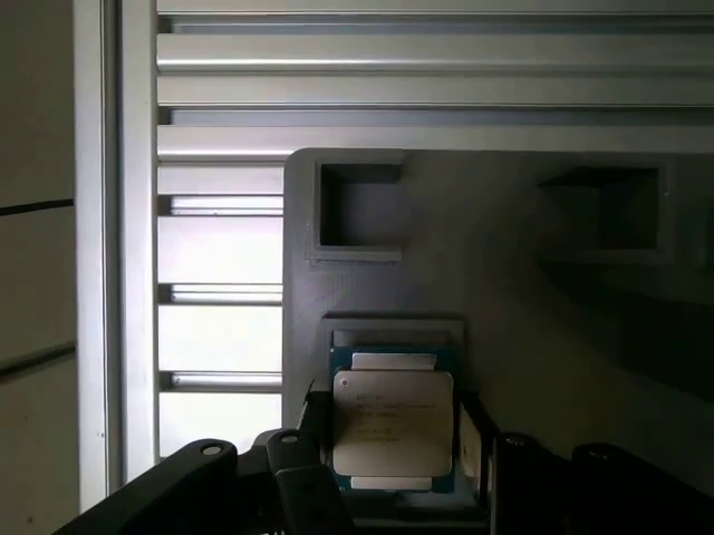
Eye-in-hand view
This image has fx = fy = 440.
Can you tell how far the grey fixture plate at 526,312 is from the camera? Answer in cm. 18.8 centimeters
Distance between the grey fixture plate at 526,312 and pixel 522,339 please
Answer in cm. 1.2 centimeters
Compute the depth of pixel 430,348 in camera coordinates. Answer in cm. 16.2 centimeters
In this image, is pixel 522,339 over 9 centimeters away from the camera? yes
